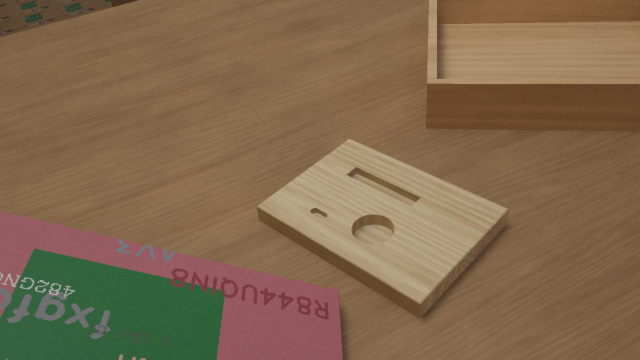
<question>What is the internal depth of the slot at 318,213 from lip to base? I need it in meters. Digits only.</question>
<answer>0.003</answer>
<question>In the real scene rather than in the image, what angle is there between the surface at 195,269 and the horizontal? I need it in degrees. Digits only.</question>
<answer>26</answer>
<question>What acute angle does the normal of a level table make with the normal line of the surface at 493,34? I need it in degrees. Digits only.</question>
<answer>0</answer>
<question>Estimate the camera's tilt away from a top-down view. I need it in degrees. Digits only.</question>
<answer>51</answer>
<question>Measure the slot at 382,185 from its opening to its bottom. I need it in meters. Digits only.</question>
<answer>0.004</answer>
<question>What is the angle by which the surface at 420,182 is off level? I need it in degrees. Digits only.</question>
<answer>0</answer>
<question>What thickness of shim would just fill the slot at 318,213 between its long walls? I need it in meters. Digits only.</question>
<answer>0.004</answer>
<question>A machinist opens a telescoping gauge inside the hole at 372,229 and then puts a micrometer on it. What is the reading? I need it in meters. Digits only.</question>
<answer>0.020</answer>
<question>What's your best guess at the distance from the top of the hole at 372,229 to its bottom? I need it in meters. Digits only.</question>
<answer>0.007</answer>
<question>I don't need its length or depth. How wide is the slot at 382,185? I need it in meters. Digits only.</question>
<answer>0.008</answer>
